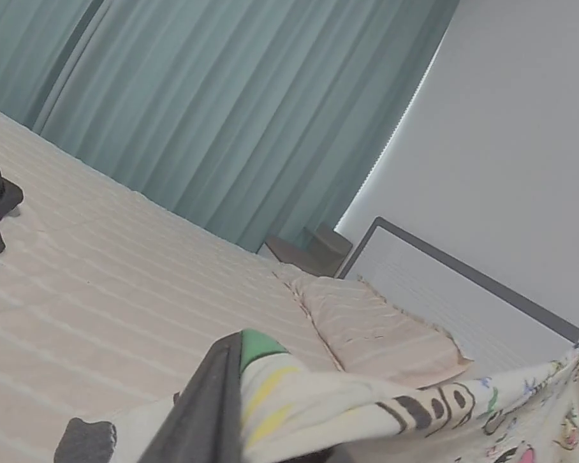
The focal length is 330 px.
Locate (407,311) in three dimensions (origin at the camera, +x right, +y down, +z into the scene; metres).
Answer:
(0.464, 0.319, 1.283)

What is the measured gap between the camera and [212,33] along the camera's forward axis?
1.386 metres

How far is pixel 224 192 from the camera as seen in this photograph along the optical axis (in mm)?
1692

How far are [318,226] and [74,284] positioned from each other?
5.143 feet

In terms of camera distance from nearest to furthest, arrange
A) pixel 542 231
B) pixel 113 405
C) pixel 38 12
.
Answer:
pixel 113 405
pixel 542 231
pixel 38 12

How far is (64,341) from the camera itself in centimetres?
43.0

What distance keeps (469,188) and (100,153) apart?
1690mm

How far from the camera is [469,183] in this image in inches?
51.32

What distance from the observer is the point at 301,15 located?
4.895ft

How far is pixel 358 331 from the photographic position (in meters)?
1.053

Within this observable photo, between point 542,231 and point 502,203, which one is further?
point 502,203

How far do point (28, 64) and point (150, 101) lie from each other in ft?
2.164

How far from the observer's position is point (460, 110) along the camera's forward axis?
58.76 inches

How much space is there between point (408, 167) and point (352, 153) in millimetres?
355

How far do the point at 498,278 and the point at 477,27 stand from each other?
144.7cm

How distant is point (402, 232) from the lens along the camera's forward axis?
4.997 ft

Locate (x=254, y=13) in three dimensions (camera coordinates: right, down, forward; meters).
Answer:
(-0.152, -1.086, 1.413)

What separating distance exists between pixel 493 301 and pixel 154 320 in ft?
3.293

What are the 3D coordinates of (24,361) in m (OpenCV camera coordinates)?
(-0.344, 0.193, 0.352)

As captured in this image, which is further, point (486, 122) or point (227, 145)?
point (227, 145)

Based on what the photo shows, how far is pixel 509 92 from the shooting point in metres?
1.248

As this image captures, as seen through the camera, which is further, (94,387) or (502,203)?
(502,203)

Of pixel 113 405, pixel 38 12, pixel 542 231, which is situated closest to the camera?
pixel 113 405
